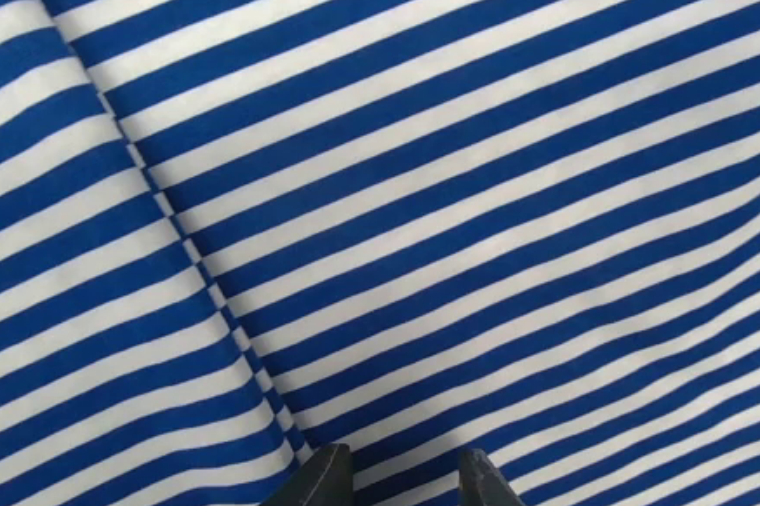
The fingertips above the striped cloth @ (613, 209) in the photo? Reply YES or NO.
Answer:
NO
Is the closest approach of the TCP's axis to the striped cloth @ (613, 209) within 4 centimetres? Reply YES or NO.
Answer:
NO
